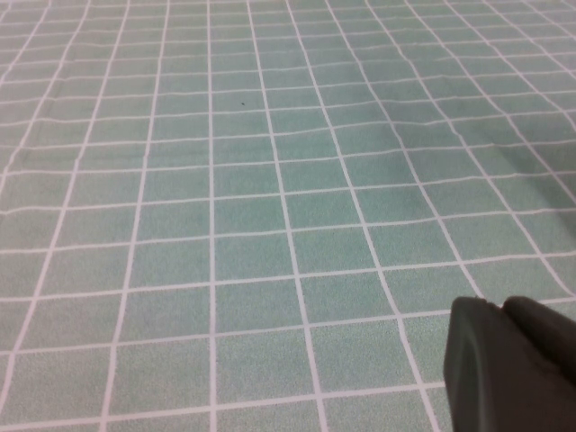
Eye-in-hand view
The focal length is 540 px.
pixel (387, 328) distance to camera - 297 millimetres
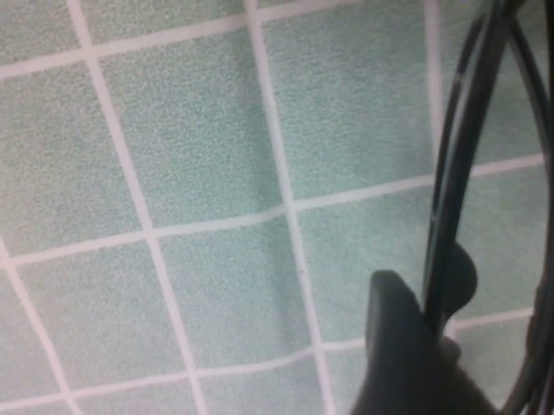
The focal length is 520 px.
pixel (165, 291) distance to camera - 154 millimetres
